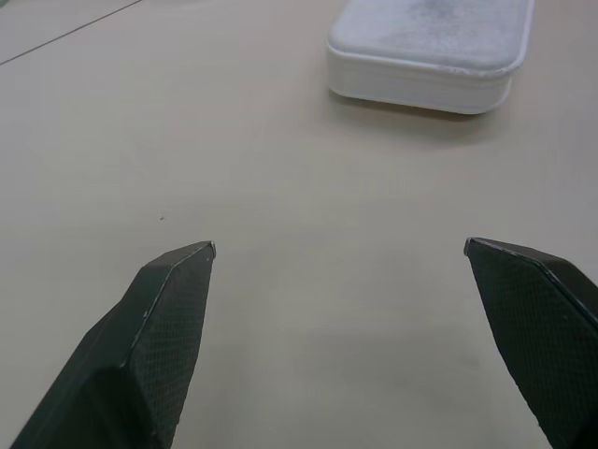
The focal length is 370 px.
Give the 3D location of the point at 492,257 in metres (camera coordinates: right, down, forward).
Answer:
(0.046, 0.008, 0.088)

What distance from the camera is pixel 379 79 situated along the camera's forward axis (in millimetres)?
158

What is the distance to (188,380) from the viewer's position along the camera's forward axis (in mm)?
76

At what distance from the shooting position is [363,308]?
0.112 meters

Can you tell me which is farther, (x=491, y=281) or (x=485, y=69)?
(x=485, y=69)

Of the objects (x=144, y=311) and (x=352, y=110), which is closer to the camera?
(x=144, y=311)

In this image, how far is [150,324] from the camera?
62mm

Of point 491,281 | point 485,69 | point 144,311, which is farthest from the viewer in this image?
point 485,69

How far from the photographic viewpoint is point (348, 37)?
0.512 feet

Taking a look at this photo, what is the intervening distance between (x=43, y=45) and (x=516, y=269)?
31.1 cm

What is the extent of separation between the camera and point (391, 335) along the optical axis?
0.344ft

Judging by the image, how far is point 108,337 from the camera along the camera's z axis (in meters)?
0.058

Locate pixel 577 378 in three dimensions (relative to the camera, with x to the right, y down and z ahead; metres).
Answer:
(0.047, 0.026, 0.061)

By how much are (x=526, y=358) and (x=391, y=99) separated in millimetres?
123

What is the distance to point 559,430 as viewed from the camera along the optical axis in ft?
0.215

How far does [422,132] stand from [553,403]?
0.124 metres

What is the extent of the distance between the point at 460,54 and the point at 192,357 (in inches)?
5.68

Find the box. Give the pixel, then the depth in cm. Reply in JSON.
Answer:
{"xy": [430, 42], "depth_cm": 14.9}
